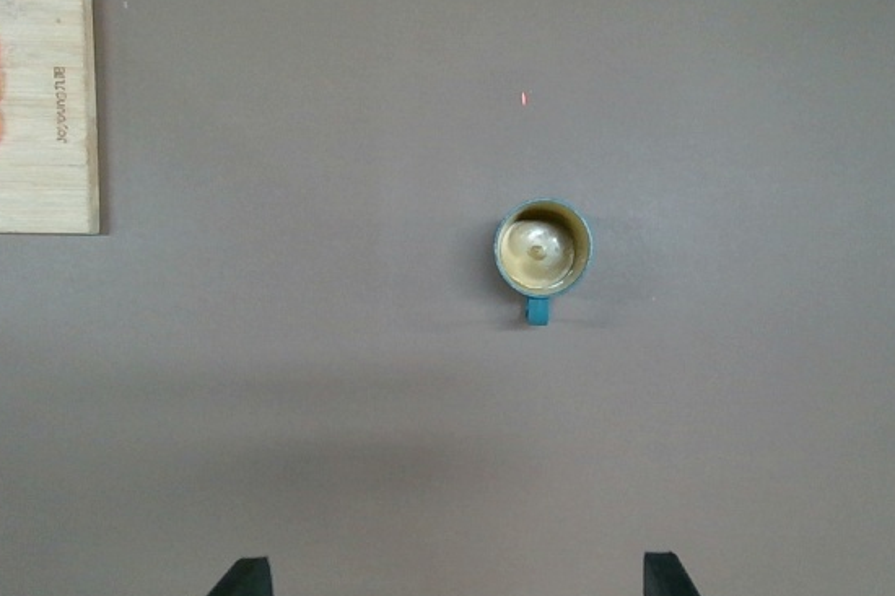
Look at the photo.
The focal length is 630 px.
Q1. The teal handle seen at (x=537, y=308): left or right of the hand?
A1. Easy: right.

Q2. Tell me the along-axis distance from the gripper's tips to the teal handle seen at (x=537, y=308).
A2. 437 millimetres from the fingertips.

